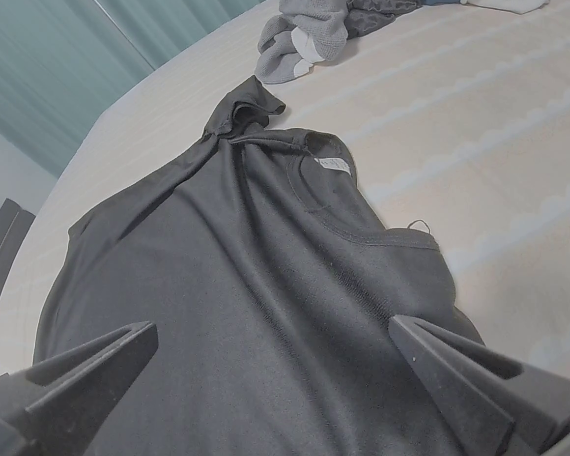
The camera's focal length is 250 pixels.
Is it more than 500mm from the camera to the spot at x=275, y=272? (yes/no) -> No.
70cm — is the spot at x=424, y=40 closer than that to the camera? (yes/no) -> Yes.
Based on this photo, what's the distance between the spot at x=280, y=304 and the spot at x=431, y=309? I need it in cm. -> 10.0cm.
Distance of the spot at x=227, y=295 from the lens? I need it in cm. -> 20.9cm.
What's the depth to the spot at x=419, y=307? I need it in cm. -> 13.1cm.
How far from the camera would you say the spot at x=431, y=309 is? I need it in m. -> 0.128m.
